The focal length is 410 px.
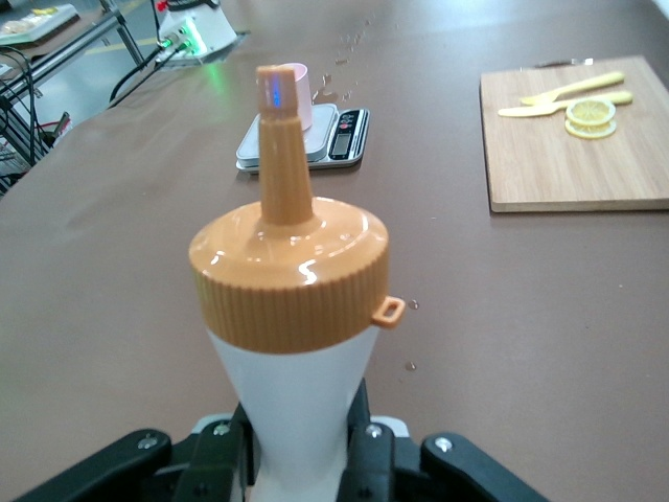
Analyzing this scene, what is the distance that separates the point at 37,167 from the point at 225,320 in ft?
3.188

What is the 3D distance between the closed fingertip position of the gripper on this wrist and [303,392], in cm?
6.2

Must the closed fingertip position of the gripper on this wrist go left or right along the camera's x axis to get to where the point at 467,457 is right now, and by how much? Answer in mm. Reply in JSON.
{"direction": "right", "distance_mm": 45}

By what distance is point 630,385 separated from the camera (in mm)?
328

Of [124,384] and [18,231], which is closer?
[124,384]

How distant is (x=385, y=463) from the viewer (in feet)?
0.324

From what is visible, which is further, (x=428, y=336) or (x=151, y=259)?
(x=151, y=259)

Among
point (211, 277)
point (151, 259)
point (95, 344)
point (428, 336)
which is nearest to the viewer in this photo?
point (211, 277)

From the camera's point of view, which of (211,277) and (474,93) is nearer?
(211,277)

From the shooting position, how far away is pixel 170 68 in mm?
1075

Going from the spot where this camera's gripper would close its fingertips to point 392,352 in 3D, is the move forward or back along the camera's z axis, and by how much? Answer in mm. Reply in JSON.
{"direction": "forward", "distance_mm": 228}

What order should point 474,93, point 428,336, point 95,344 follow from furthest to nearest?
point 474,93 → point 95,344 → point 428,336

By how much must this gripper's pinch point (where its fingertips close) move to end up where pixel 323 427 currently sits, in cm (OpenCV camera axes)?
(0.7, -0.9, -4.7)

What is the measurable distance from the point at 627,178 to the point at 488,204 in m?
0.153

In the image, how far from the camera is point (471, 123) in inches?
24.46

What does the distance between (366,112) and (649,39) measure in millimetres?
499

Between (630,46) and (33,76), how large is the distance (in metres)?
1.790

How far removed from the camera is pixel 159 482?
103 millimetres

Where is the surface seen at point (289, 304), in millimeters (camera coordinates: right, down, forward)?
(-11, 11, 89)

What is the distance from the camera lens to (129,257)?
57.3 cm

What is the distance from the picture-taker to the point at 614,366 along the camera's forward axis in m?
0.341

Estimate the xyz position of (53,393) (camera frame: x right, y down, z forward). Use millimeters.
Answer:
(-312, 155, 441)

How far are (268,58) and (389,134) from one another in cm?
51.0

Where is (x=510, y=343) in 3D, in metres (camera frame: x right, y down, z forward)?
(0.161, 0.084, 0.373)

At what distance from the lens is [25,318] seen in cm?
53.4

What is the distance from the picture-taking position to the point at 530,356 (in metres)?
0.362
